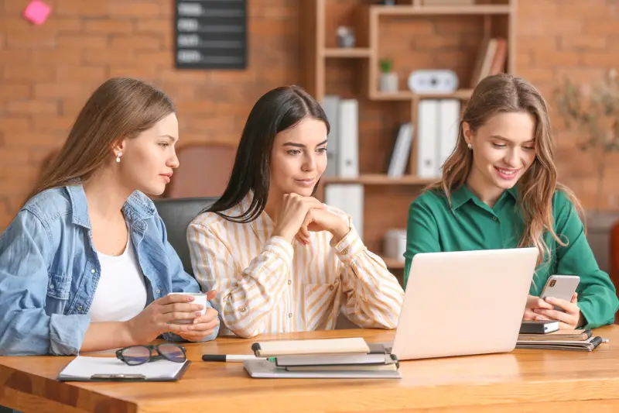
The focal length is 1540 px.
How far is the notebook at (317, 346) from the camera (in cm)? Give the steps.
Edge pixels: (252, 349), (367, 344)
True size parallel to the image plane ≈ 20.5 cm
Size in the image = √((367 - 252)² + (349 - 344)²) = 115 px
Distance from the camera = focal length × true size / size in the image = 1540 × 20.5 / 115 = 274.5 cm
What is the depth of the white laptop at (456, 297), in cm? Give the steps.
Edge pixels: (392, 352), (536, 249)
True size parallel to the image plane ≈ 34.3 cm
Size in the image = √((536 - 392)² + (352 - 249)²) = 177 px
Distance from the camera = focal length × true size / size in the image = 1540 × 34.3 / 177 = 298.4 cm
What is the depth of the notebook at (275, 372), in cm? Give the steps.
Edge pixels: (243, 367), (401, 377)
True size parallel to the image plane ≈ 28.4 cm
Size in the image = √((401 - 243)² + (377 - 367)²) = 158 px
Distance from the camera = focal length × true size / size in the image = 1540 × 28.4 / 158 = 276.8 cm
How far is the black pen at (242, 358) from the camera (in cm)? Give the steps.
Edge pixels: (201, 357), (273, 358)
True size parallel to the image plane ≈ 13.8 cm
Size in the image = √((273 - 201)² + (358 - 357)²) = 72 px
Distance from the camera = focal length × true size / size in the image = 1540 × 13.8 / 72 = 295.2 cm
